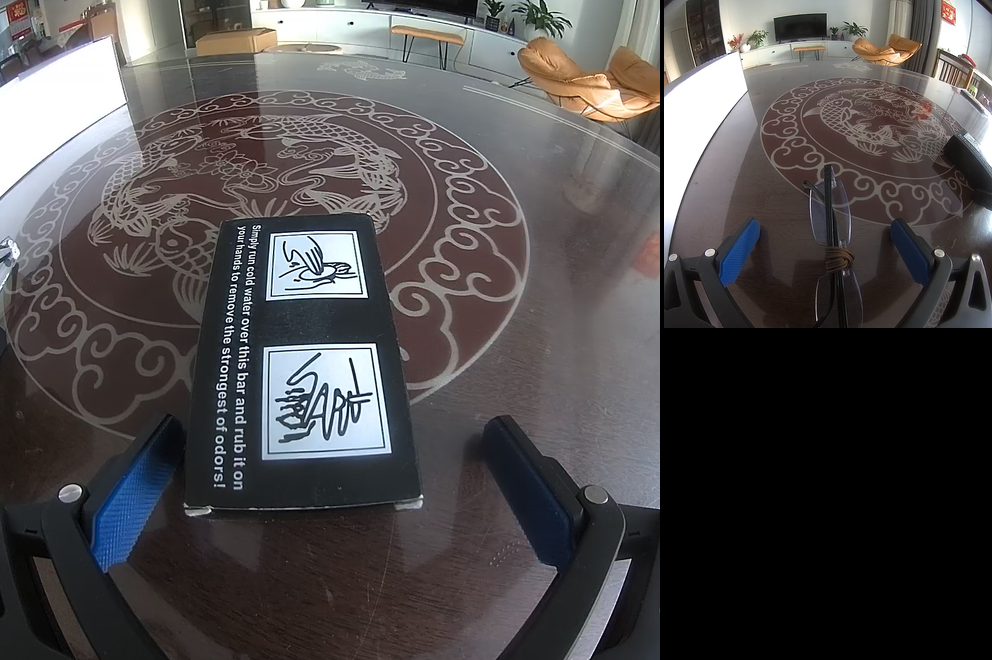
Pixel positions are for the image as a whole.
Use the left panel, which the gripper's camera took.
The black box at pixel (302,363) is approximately 5.2 cm in width.
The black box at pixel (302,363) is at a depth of 8.7 cm.
